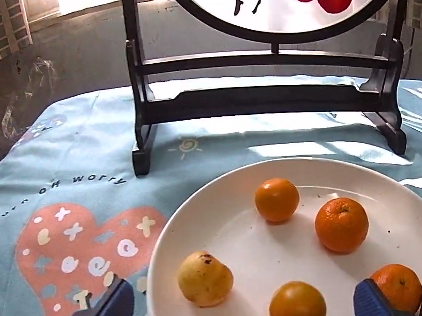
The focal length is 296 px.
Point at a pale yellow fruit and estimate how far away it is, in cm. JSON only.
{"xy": [204, 278], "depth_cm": 19.0}
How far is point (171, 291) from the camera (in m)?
0.20
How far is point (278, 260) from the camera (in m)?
0.24
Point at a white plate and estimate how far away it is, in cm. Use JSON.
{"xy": [252, 248], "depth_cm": 24.8}
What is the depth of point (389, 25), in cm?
31.5
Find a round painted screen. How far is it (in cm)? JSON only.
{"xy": [271, 96], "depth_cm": 37.1}
